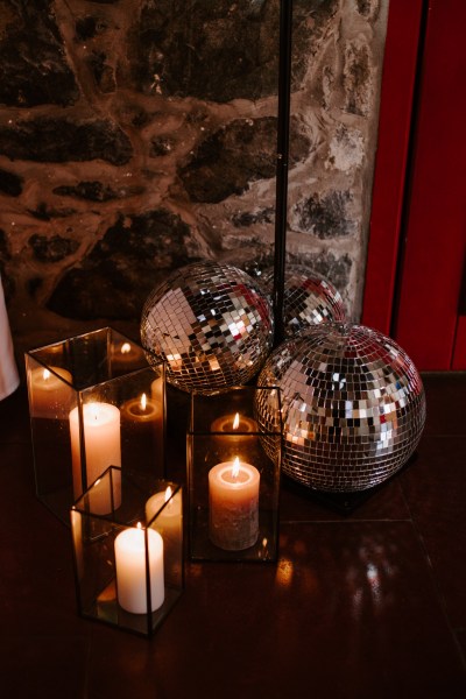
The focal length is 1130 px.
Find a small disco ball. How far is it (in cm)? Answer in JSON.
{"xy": [344, 407], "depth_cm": 156.9}
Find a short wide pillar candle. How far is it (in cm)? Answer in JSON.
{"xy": [233, 505], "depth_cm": 154.6}
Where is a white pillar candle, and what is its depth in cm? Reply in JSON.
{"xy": [97, 451], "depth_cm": 157.8}
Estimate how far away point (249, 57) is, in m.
1.89
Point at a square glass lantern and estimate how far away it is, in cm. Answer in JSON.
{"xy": [93, 414], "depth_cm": 156.8}
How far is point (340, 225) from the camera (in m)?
2.04
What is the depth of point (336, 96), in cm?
194.2
